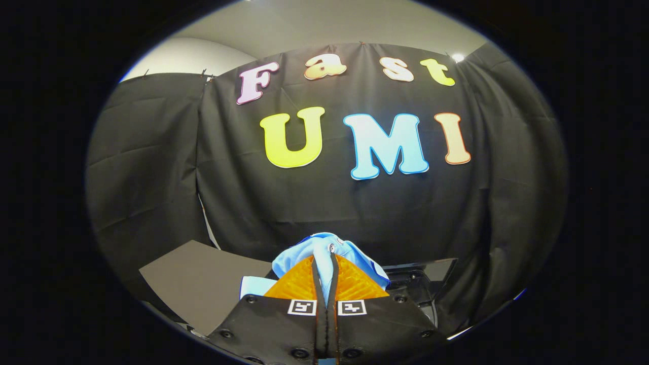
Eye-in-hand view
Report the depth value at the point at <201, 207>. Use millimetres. 741 millimetres
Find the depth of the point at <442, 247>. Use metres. 0.671 metres
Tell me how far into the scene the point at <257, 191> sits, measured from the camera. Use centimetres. 77.3 centimetres
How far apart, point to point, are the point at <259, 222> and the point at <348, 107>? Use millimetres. 788 millimetres
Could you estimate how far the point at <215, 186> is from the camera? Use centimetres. 76.5 centimetres
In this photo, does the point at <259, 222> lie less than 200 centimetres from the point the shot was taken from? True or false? true
